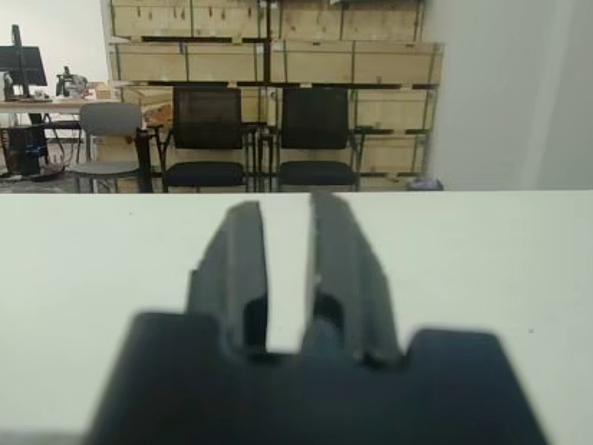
3D distance between the point at x=59, y=392 and the point at x=425, y=17: 3.25 meters
the point at x=299, y=43 distance to camera: 2.84 meters
the point at x=226, y=36 distance from viewpoint: 2.86 meters
farther from camera (the point at x=425, y=17 vs the point at x=59, y=392): the point at x=425, y=17
the point at x=299, y=43 → the point at x=226, y=36 length: 0.49 meters
the point at x=185, y=145 depth estimate: 2.75 meters
the point at x=221, y=138 distance to camera: 2.77 meters
